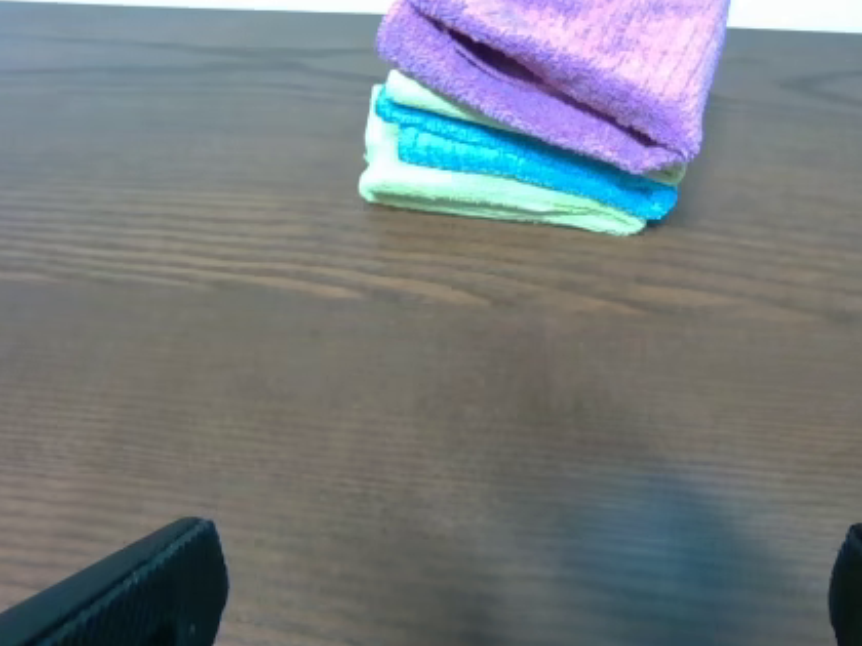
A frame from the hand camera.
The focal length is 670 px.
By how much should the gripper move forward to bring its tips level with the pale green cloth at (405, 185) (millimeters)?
272 millimeters along the approach axis.

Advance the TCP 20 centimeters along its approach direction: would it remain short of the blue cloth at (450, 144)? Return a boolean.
true

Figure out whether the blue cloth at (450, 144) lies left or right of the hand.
That's left.

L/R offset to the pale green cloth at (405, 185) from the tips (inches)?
2.4 inches left.

